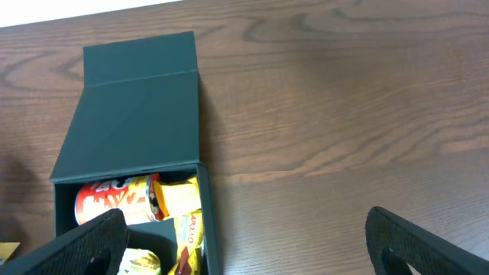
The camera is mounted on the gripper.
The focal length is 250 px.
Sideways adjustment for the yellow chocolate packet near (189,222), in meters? Probably 0.080 metres to the left.
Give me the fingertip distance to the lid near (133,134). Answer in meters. Around 0.310 metres to the lid.
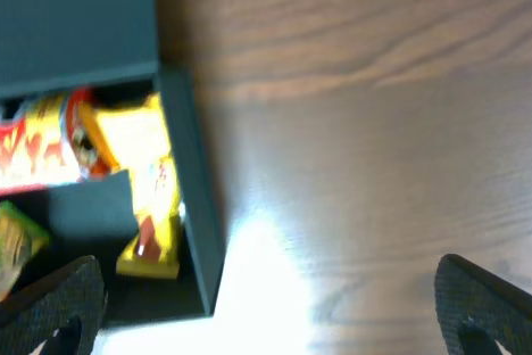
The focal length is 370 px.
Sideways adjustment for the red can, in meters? Probably 0.180 metres to the left.
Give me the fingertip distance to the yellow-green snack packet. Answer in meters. Around 0.290 metres to the yellow-green snack packet.
